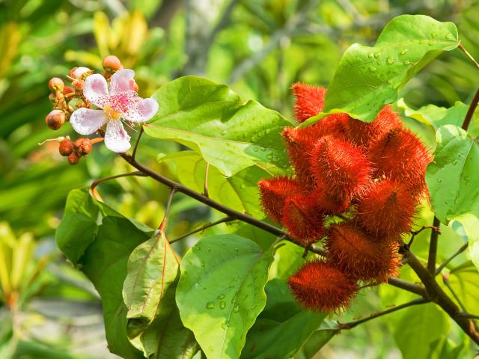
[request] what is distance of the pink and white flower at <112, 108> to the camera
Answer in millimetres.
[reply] Roughly 553 mm from the viewpoint.
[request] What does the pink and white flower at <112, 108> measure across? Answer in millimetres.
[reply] 45 mm or so.
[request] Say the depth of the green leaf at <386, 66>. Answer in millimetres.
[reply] It's about 536 mm away.
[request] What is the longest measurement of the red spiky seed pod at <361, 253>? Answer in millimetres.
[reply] It comes to about 42 mm.
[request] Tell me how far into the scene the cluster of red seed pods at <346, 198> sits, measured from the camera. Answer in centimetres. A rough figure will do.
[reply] 52 cm from the camera.
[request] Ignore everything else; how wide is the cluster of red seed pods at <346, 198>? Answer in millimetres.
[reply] About 103 mm.
